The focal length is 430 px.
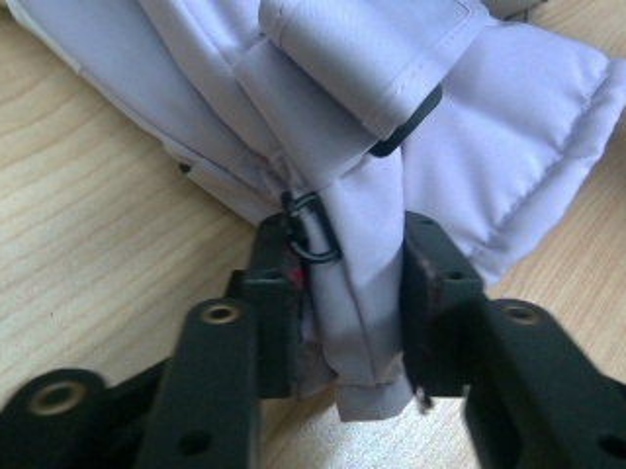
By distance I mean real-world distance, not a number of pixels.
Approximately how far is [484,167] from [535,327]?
0.062 metres

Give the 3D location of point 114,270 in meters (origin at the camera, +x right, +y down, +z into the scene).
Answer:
(-0.051, 0.009, 0.108)

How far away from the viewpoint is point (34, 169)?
0.113 m

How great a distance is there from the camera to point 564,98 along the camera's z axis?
136mm

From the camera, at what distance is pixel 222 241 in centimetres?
11.9

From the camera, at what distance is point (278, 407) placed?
10.5 centimetres

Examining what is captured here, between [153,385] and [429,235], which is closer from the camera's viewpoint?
[153,385]

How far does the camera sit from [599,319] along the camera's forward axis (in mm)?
145

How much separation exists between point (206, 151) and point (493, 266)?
0.078 metres

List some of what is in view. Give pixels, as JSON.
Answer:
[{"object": "lilac cuff", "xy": [437, 118]}, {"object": "small black ring", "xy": [310, 229]}]

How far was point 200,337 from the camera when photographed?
0.208 ft

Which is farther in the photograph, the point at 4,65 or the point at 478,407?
the point at 4,65

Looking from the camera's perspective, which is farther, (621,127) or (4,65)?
(621,127)

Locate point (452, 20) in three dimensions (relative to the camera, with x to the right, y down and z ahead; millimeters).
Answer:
(27, -41, 82)

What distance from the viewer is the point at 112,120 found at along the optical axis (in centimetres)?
12.5

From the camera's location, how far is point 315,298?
0.087 metres

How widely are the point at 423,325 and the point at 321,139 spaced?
0.040 metres
